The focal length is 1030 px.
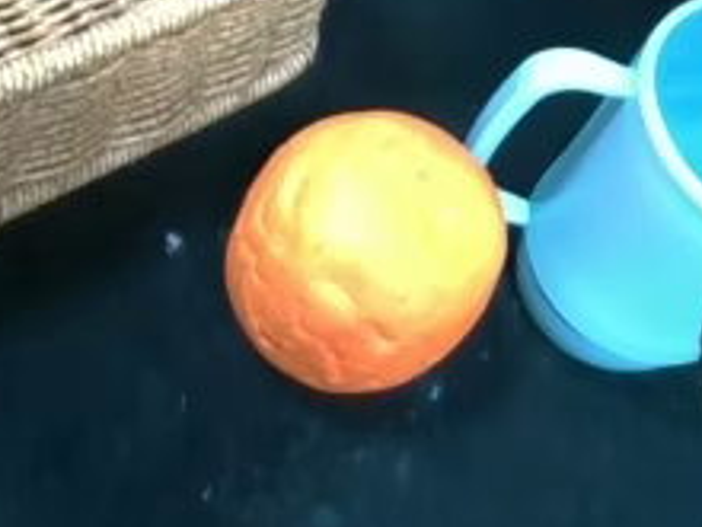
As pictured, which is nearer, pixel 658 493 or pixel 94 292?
pixel 94 292

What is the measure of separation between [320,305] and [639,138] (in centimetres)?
8.6

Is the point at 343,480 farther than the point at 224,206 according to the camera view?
No

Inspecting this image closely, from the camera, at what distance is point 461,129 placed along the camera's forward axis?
1.193 feet

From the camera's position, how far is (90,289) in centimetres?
29.9

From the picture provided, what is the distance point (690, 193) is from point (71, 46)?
5.96 inches

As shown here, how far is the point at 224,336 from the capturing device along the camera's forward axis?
30.4 cm

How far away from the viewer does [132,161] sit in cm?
32.1

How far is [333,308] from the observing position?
256 mm

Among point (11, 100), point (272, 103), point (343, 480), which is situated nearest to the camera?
point (11, 100)

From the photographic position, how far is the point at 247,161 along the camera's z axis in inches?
13.14

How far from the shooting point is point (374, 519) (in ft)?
0.957

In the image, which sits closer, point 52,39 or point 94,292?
point 94,292

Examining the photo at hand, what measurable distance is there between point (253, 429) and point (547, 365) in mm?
98

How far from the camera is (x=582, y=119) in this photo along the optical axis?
14.92 inches

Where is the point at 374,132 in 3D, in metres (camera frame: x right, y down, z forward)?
(0.005, -0.033, 0.268)

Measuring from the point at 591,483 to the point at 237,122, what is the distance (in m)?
0.158

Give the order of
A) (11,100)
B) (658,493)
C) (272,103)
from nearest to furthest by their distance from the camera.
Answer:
(11,100)
(658,493)
(272,103)

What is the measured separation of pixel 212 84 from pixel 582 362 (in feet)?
0.475

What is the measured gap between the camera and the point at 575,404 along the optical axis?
0.327m

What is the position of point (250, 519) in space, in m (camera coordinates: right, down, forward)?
(-0.028, 0.071, 0.281)

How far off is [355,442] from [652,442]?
0.096 meters

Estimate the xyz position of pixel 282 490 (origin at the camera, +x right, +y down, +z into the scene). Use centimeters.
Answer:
(-2.0, 6.4, 28.7)
